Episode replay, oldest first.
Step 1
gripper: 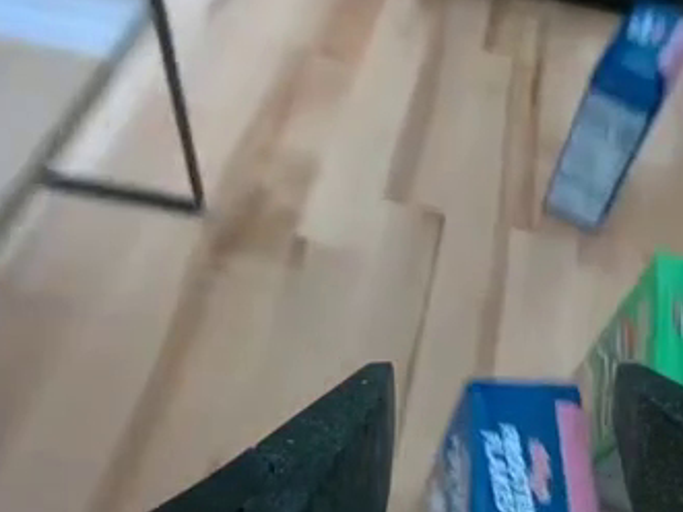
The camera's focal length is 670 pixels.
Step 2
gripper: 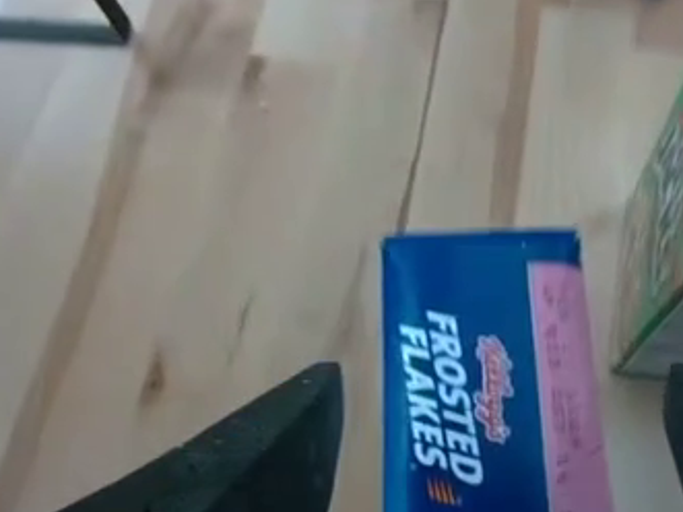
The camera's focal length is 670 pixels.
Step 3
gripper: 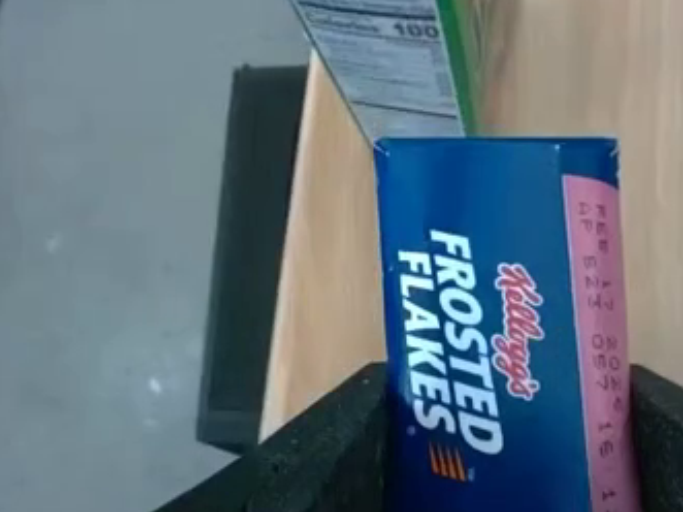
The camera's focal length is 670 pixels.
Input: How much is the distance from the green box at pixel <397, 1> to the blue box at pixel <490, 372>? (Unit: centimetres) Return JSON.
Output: {"answer_cm": 9.6}
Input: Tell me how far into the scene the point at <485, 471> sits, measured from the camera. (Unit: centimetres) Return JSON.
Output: {"answer_cm": 8.4}
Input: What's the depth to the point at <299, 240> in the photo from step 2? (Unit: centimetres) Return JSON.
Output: {"answer_cm": 27.9}
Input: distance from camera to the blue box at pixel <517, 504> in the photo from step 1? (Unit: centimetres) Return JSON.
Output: {"answer_cm": 19.9}
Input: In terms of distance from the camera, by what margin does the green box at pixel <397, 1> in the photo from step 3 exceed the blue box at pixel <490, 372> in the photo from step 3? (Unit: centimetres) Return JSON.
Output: {"answer_cm": 6.3}
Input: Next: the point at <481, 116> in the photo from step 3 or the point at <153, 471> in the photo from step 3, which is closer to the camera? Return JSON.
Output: {"answer": "point at <481, 116> in the photo from step 3"}
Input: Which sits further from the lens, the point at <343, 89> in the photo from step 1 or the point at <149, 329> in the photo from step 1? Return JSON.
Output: {"answer": "point at <343, 89> in the photo from step 1"}
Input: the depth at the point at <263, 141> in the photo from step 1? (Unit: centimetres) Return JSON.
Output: {"answer_cm": 46.6}
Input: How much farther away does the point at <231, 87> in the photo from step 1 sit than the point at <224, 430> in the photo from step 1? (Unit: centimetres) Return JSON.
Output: {"answer_cm": 15.3}
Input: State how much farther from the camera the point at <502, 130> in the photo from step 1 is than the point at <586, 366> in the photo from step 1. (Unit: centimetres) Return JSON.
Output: {"answer_cm": 14.8}
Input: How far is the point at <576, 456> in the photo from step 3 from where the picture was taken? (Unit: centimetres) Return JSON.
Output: {"answer_cm": 8.3}
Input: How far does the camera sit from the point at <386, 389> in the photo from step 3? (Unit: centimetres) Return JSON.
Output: {"answer_cm": 9.5}
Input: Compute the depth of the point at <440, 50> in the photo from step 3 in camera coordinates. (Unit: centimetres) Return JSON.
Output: {"answer_cm": 16.7}
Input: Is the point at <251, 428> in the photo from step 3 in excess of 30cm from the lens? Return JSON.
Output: {"answer": true}
